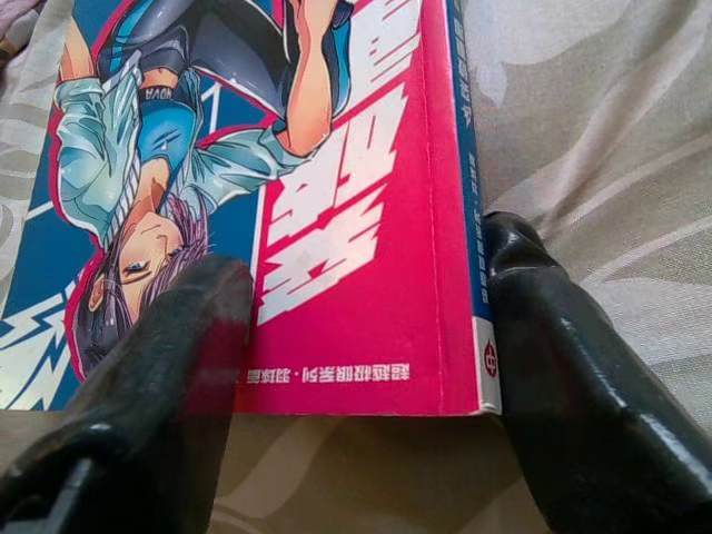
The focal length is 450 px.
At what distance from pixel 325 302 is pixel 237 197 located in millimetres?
46

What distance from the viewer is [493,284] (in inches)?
3.29

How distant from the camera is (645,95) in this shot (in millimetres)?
94

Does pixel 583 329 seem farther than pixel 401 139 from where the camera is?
No

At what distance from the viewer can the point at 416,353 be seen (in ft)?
0.263

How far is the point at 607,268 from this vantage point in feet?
0.288

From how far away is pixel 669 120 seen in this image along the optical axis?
0.295 feet

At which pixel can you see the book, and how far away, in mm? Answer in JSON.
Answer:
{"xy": [335, 200], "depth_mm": 105}

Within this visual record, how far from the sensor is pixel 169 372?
0.190ft

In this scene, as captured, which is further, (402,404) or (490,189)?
(490,189)

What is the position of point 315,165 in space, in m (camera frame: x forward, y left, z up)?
(0.113, 0.009, 0.025)

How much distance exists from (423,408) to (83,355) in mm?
110

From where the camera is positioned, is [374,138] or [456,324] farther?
[374,138]

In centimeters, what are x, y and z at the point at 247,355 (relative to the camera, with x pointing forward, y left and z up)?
(10.2, 2.4, -2.1)

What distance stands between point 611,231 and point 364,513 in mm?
80

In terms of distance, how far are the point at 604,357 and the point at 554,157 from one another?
54 mm

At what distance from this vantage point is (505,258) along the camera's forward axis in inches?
3.36

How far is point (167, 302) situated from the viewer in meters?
0.070
